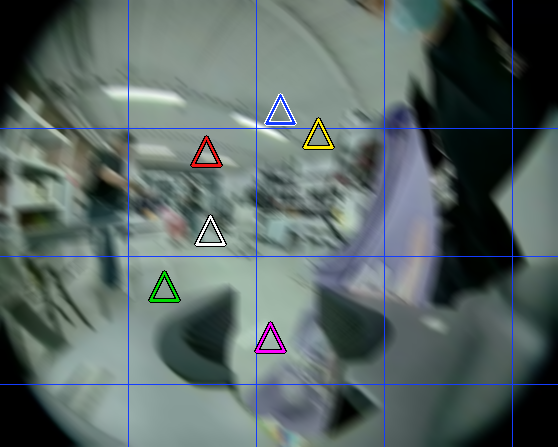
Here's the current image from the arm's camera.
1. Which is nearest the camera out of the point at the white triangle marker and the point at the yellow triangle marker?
the point at the yellow triangle marker
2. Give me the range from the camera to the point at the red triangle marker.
4.03 m
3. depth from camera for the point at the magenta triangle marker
0.77 m
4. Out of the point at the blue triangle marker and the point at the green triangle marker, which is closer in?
the point at the green triangle marker
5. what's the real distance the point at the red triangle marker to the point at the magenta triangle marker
5.36 m
